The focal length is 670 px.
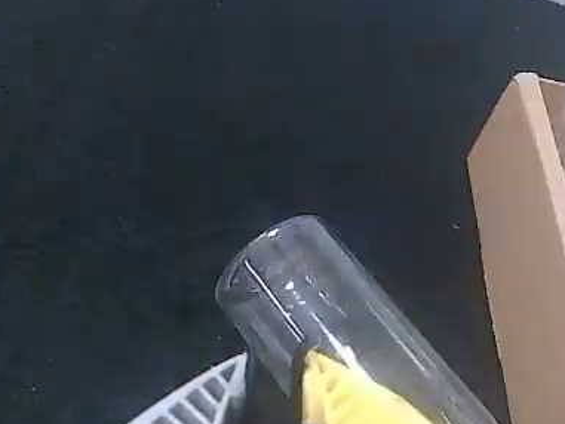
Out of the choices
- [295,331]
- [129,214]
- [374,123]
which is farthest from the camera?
[374,123]

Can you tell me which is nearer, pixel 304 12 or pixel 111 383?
pixel 111 383

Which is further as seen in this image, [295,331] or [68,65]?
[68,65]

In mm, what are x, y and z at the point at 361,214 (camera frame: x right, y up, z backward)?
(31, -1, -264)

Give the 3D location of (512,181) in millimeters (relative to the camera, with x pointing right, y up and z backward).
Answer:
(87, 12, -251)

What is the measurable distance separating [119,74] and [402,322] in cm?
16.1

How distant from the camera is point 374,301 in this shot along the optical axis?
0.630ft

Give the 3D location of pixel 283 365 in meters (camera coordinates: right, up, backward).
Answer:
(0.000, -0.043, -0.187)

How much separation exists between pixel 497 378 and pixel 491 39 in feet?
0.674

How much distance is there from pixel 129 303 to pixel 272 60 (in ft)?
0.462

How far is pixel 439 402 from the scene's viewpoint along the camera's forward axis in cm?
17.7

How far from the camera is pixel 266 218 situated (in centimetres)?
25.2

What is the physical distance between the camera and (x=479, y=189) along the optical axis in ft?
0.915

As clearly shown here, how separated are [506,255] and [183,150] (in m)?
0.129

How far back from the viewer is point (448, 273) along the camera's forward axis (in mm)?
255

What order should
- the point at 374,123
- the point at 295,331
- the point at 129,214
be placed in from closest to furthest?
the point at 295,331 < the point at 129,214 < the point at 374,123

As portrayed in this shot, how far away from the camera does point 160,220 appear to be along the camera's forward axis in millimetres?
242

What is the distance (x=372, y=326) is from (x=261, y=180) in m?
0.095

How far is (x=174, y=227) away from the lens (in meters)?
0.241

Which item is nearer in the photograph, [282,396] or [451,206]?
[282,396]

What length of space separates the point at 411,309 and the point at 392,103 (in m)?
0.110

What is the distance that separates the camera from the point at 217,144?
0.887 feet

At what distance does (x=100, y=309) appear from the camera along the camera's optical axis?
216 millimetres
